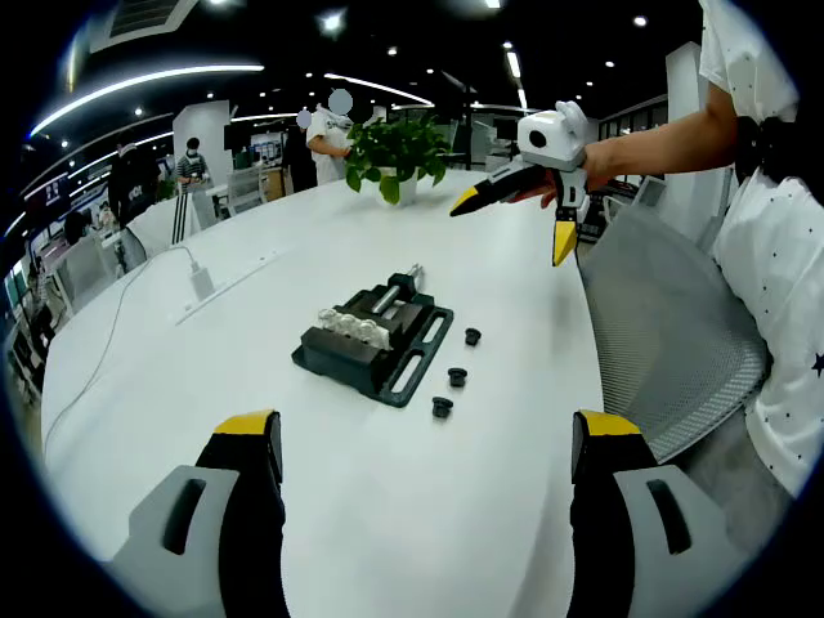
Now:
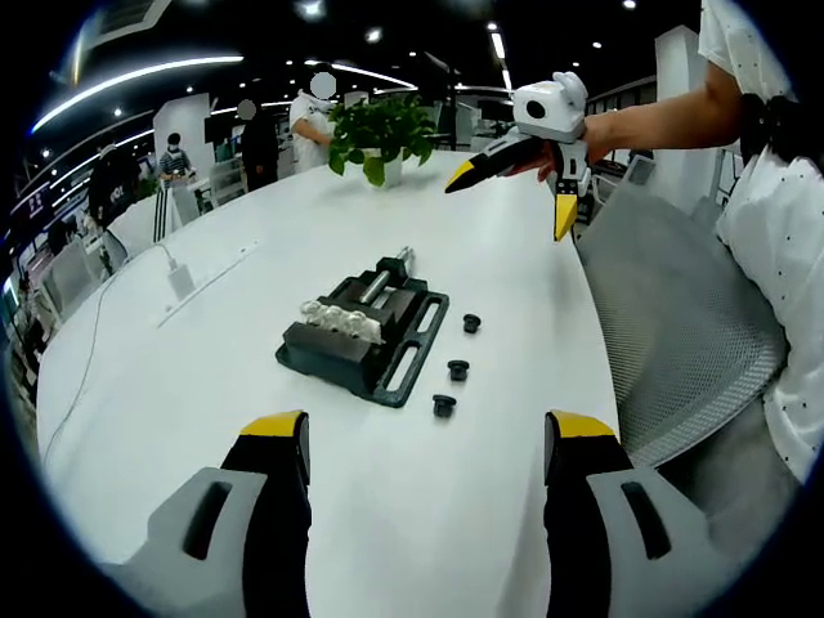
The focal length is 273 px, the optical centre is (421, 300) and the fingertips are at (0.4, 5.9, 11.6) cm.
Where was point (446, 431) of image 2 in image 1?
[443, 430]
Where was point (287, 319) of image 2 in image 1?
[305, 325]
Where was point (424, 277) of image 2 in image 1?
[431, 293]
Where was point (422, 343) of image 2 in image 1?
[427, 351]
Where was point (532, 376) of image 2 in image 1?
[527, 385]
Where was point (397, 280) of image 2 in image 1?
[406, 294]
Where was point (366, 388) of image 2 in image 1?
[373, 388]
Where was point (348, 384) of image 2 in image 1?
[357, 384]
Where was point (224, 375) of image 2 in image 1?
[242, 371]
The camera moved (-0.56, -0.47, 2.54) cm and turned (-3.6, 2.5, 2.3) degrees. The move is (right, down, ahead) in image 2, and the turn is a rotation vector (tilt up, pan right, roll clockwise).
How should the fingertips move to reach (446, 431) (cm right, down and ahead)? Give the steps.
Same point in image 1: (443, 430)
Lens distortion: small
Without the rotation = (443, 430) rotated by (3.6, -2.5, -2.3) degrees = (435, 408)
Shift in y = 408 - 431 = -23 px
Pixels from centre = 408 - 300 = 108 px
Depth = (focal length * move down - pixels from centre * move ahead) / shift = (273 * (-0.47) - 108 * 2.54) / (-23) = (-128.31 - 274.32) / (-23) = -402.63 / (-23) = 17.5 cm
Right of the camera ~ 1.8 cm
Down from the camera ~ 9.2 cm
From the fingertips = (right, down, depth) - fingertips = (1.8, 9.2, 17.5) - (0.4, 5.9, 11.6) = (1.4, 3.3, 5.9) cm
Between the fingers? no
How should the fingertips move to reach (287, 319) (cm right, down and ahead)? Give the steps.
Same point in image 1: (305, 325)
Lens distortion: small
Without the rotation = (305, 325) rotated by (3.6, -2.5, -2.3) degrees = (292, 313)
Shift in y = 313 - 319 = -6 px, too small to triangulate
Depth by eye ~ 28.6 cm
Right of the camera ~ -15.3 cm
Down from the camera ~ 2.2 cm
From the fingertips = (right, down, depth) - fingertips = (-15.3, 2.2, 28.6) - (0.4, 5.9, 11.6) = (-15.7, -3.7, 17.0) cm
Between the fingers? no
